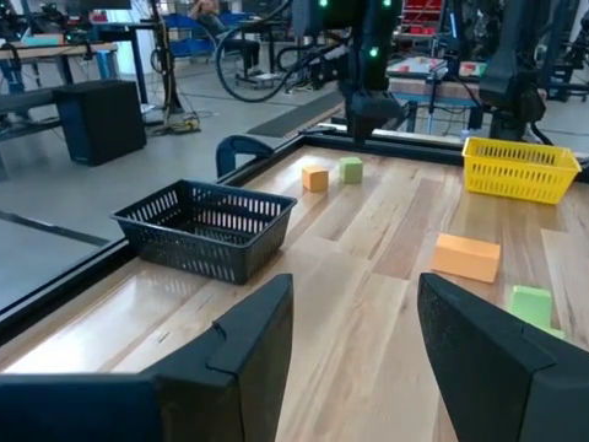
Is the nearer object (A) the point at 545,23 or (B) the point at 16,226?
(A) the point at 545,23

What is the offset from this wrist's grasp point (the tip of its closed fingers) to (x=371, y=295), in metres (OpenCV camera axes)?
(0.053, 0.049, 0.255)

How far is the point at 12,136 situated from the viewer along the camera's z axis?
372.6 centimetres

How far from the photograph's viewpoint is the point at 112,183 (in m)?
3.33

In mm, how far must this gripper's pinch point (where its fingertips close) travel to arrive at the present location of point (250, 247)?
254

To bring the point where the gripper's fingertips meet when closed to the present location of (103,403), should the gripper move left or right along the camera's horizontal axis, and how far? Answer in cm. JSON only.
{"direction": "left", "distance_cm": 3.6}

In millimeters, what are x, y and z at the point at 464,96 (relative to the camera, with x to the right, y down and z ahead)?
(736, -539, 1666)

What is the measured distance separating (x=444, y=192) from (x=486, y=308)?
0.53 meters

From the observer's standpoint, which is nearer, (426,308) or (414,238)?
(426,308)

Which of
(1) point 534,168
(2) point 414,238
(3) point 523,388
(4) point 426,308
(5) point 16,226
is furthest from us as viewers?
(5) point 16,226

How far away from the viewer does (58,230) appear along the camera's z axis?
2.64 m

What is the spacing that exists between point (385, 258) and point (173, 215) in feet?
0.82

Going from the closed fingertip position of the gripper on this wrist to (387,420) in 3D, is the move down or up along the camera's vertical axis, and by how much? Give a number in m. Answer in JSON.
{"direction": "down", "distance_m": 0.108}

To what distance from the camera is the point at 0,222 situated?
275.6 centimetres

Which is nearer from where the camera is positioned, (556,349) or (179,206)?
(556,349)

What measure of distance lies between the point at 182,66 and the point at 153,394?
249.75 inches

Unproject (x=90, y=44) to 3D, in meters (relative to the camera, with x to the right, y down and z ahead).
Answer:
(-1.784, -1.546, 3.623)

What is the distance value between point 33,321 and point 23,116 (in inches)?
177.50

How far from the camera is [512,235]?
45.8cm

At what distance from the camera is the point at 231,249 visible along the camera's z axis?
1.164 ft

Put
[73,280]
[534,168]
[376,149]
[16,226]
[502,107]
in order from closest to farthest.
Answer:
[73,280]
[534,168]
[502,107]
[376,149]
[16,226]

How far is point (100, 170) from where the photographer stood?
3.62 meters

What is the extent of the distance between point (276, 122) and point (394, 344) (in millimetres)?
4363

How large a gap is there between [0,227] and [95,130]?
4.128ft

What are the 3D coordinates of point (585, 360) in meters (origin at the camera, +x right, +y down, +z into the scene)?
(0.045, 0.021, 0.057)

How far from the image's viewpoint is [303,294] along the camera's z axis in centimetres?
36.8

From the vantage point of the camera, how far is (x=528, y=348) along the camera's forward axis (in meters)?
0.06
